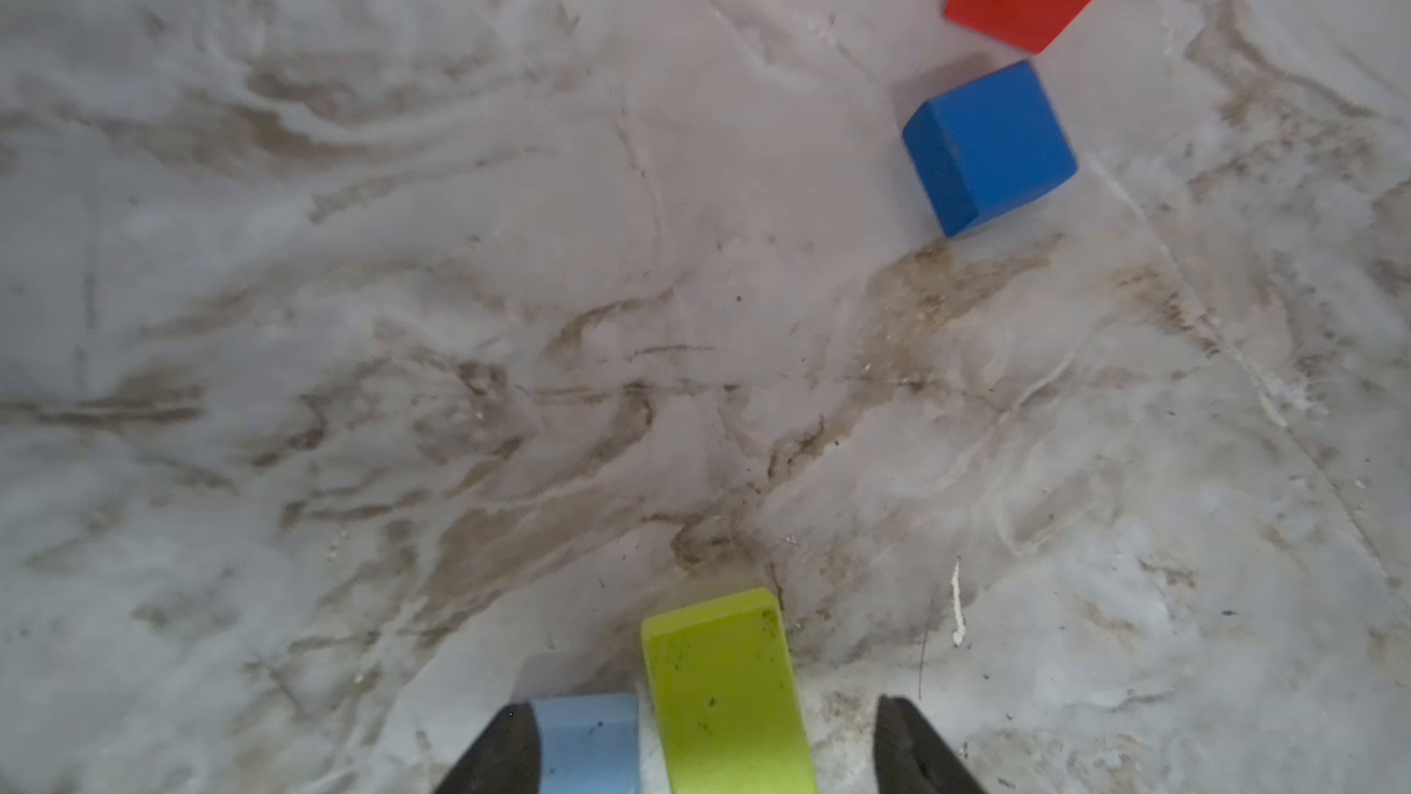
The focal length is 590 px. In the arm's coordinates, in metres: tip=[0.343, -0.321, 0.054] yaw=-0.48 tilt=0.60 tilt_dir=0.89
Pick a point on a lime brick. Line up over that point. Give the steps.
Lime brick: at (733, 743)
Where the gripper would land: (690, 687)
Gap right in the picture ≈ 0.009 m
Gap up in the picture ≈ -0.010 m
Picture right, in the arm's axes = (cos(yaw), sin(yaw)) = (cos(-0.48), sin(-0.48)) = (0.887, -0.462)
Picture up, in the arm's axes = (-sin(yaw), cos(yaw)) = (0.462, 0.887)
Move = gap right × picture right + gap up × picture up = 0.009 × (0.887, -0.462) + (-0.010) × (0.462, 0.887) = (0.003, -0.013) m
Target = tip + move = (0.343, -0.321) + (0.003, -0.013) = (0.346, -0.334) m
Length of the move = √(0.003² + (-0.013)²) = 0.013 m
Lined up already (within 0.02 m)? 0.013 < 0.02, so yes
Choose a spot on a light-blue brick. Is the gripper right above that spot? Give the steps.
Light-blue brick: at (588, 790)
Where the gripper would land: (690, 687)
Gap right in the picture ≈ -0.020 m
Gap up in the picture ≈ -0.017 m
Picture right, in the arm's axes = (cos(yaw), sin(yaw)) = (cos(-0.48), sin(-0.48)) = (0.887, -0.462)
Picture up, in the arm's axes = (-sin(yaw), cos(yaw)) = (0.462, 0.887)
Move = gap right × picture right + gap up × picture up = -0.020 × (0.887, -0.462) + (-0.017) × (0.462, 0.887) = (-0.026, -0.006) m
Target = tip + move = (0.343, -0.321) + (-0.026, -0.006) = (0.317, -0.327) m
Length of the move = √((-0.026)² + (-0.006)²) = 0.027 m
Lined up (within 0.02 m)? 0.027 ≥ 0.02, so no
